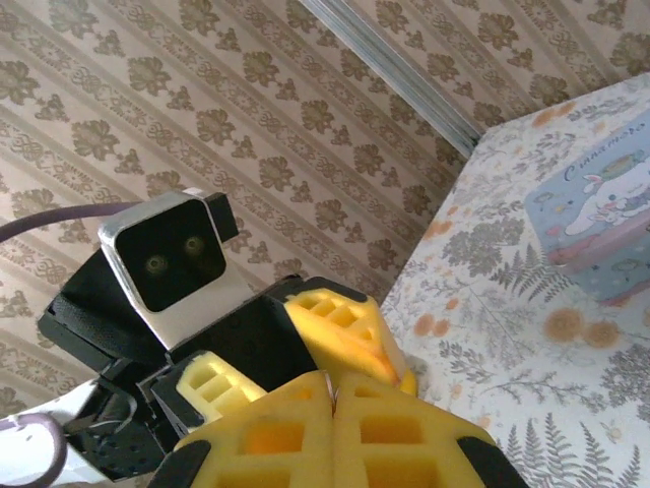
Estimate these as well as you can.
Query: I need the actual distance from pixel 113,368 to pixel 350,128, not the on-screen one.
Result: About 65.9 centimeters.
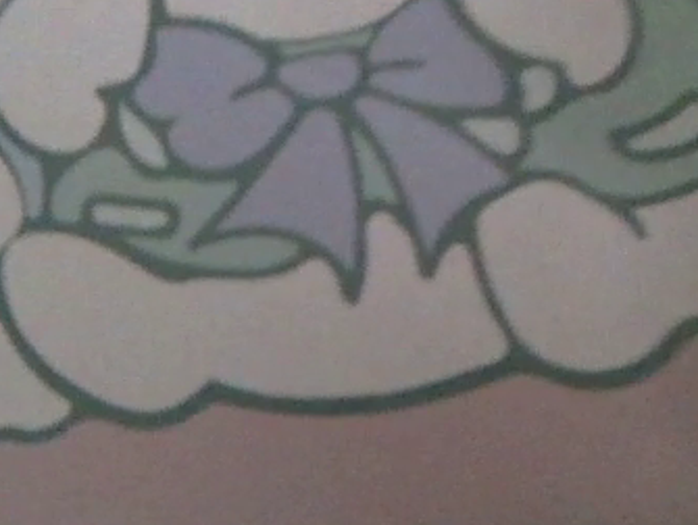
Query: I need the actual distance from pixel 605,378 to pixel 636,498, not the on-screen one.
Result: About 0.7 centimeters.
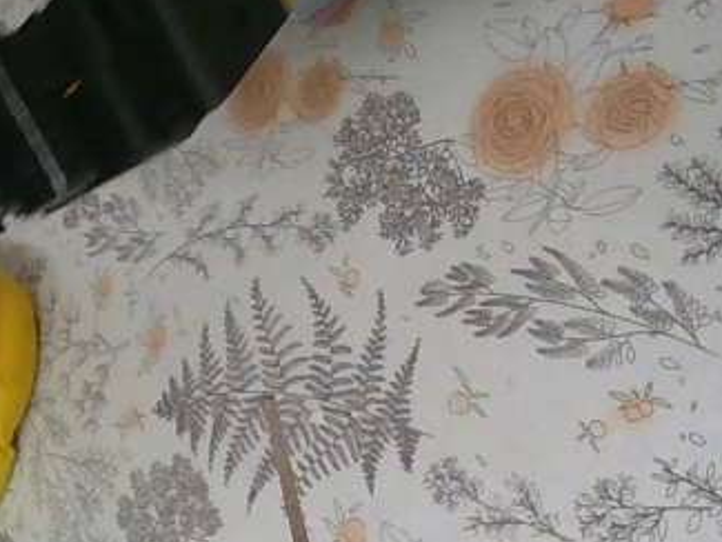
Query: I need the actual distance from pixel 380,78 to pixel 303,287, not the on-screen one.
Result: About 9.4 centimeters.
